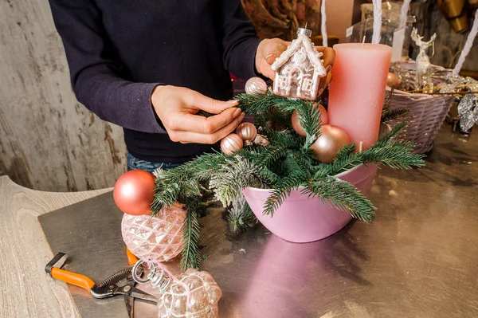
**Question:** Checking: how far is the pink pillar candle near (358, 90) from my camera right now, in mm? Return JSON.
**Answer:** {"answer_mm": 657}

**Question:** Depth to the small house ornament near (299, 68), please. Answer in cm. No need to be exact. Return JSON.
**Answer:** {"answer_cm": 61}

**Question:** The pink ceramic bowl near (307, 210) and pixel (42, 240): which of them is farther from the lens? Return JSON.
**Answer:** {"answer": "pixel (42, 240)"}

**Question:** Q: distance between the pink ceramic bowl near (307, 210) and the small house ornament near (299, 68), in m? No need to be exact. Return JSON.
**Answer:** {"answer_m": 0.20}

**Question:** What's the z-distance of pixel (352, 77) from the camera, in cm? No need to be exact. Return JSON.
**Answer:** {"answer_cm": 65}

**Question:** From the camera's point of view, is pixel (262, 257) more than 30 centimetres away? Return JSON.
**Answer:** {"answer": true}

